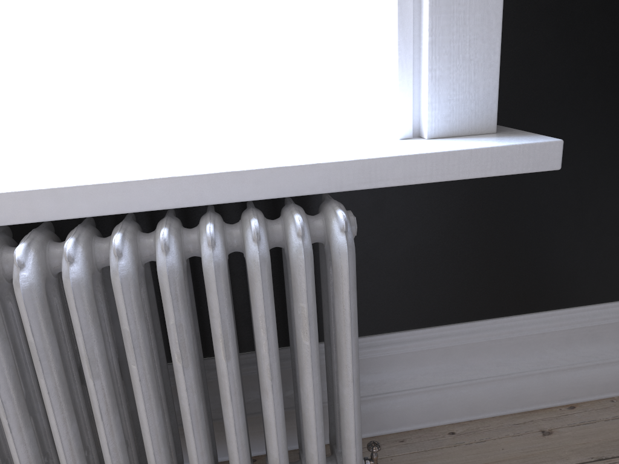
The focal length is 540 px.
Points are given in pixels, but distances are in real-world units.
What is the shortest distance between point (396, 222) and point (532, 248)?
17.0 inches

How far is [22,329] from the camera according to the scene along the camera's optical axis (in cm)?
112

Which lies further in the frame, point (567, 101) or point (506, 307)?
point (506, 307)

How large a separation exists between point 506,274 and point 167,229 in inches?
40.5

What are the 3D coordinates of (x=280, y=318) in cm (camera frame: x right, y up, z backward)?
(-8, -21, -152)

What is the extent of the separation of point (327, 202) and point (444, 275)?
0.57 metres

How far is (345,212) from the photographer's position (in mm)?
1113

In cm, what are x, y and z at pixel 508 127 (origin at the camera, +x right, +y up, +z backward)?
(51, 29, -137)

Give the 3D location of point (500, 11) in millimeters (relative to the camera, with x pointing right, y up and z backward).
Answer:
(432, 521, -1209)

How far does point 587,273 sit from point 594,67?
0.61m

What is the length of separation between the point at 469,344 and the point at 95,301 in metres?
1.08

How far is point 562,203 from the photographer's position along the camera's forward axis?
60.9 inches

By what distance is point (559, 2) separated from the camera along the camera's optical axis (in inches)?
53.6

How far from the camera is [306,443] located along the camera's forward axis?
1217mm

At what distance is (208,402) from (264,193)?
584 millimetres

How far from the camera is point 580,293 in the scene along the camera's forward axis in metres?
1.66

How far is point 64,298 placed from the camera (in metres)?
1.19

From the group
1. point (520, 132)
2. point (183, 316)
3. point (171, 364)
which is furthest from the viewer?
point (171, 364)

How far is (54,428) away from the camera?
1082 mm

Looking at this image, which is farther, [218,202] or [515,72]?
[515,72]

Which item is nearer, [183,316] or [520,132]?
[183,316]

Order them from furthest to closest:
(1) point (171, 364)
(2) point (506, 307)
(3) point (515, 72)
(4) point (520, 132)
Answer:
(2) point (506, 307)
(1) point (171, 364)
(3) point (515, 72)
(4) point (520, 132)

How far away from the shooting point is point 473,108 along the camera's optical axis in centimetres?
127
